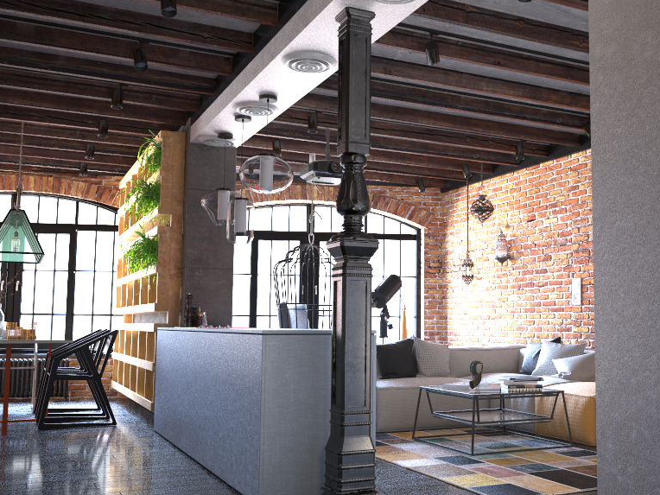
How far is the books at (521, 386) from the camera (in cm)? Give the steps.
Endpoints: (500, 387), (542, 387)
Real size ≈ 29.8 cm
Size in the image = 542 - 500 = 42 px
Focal length ≈ 770 px
Depth = focal length · real size / size in the image = 770 · 29.8 / 42 = 546.3 cm
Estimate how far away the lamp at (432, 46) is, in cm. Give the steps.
Endpoints: (430, 32), (436, 64)
Real size ≈ 21.0 cm
Size in the image = √((436 - 430)² + (64 - 32)²) = 33 px
Depth = focal length · real size / size in the image = 770 · 21.0 / 33 = 490.0 cm
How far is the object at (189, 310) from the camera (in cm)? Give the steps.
Endpoints: (190, 293), (188, 327)
Real size ≈ 27.7 cm
Size in the image = √((190 - 188)² + (327 - 293)²) = 34 px
Depth = focal length · real size / size in the image = 770 · 27.7 / 34 = 627.3 cm
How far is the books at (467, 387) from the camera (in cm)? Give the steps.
Endpoints: (441, 387), (493, 389)
Real size ≈ 38.1 cm
Size in the image = √((493 - 441)² + (389 - 387)²) = 52 px
Depth = focal length · real size / size in the image = 770 · 38.1 / 52 = 564.2 cm
